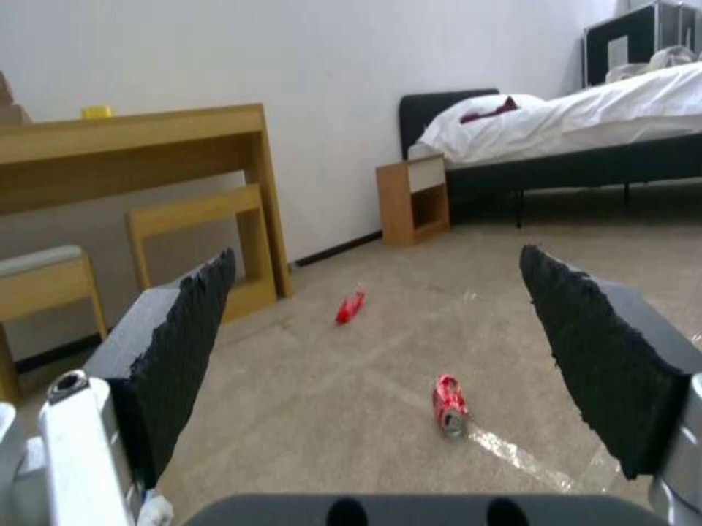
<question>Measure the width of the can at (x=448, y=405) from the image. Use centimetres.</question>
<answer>Best guess: 7.1 centimetres.</answer>
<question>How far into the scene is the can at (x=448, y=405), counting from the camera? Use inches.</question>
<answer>31.0 inches or so.</answer>
